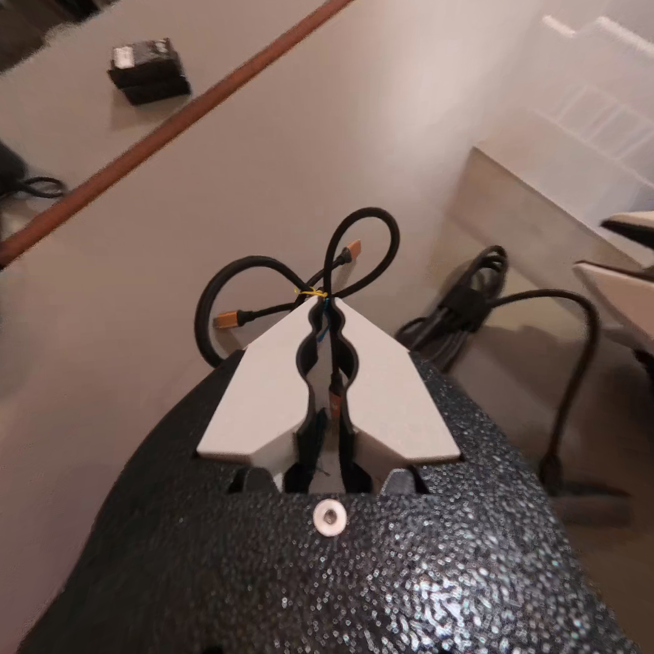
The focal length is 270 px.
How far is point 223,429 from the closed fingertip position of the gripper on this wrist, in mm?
96

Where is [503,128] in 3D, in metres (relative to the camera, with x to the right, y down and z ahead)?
(0.141, -0.158, 0.219)

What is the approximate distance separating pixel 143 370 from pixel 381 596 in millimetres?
217

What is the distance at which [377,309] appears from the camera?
21.4 cm

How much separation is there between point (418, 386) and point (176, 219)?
24.1cm

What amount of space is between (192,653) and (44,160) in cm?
36.5

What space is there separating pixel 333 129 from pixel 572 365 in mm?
278

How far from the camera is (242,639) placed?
1.47 inches

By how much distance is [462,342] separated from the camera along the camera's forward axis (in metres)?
0.188

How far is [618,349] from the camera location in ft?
0.675

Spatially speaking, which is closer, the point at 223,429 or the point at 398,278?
the point at 223,429

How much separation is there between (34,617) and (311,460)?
190 mm

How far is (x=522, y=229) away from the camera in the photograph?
0.754ft

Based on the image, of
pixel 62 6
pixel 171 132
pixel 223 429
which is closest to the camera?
pixel 223 429

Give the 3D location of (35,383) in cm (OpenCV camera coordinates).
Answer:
(-21.3, 4.1, 20.0)

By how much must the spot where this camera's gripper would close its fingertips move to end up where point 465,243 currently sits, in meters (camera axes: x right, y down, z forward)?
(0.114, -0.054, 0.075)

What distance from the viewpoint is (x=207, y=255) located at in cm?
22.4

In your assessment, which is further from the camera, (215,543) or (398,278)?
(398,278)

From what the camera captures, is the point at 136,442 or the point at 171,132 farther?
the point at 171,132

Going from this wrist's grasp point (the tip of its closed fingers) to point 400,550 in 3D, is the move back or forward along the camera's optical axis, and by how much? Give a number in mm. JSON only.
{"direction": "back", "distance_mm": 106}

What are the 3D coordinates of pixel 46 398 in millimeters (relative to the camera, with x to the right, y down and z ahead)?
(-203, 51, 198)

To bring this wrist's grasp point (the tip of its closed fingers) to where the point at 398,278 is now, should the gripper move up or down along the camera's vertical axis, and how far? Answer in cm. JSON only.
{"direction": "up", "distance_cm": 2.4}

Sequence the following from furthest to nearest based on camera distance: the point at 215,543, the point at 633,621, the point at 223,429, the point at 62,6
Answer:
the point at 62,6, the point at 633,621, the point at 223,429, the point at 215,543

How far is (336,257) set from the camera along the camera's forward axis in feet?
0.714

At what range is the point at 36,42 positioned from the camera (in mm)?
1216

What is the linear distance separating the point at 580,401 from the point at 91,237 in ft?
1.309

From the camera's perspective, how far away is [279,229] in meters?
0.230
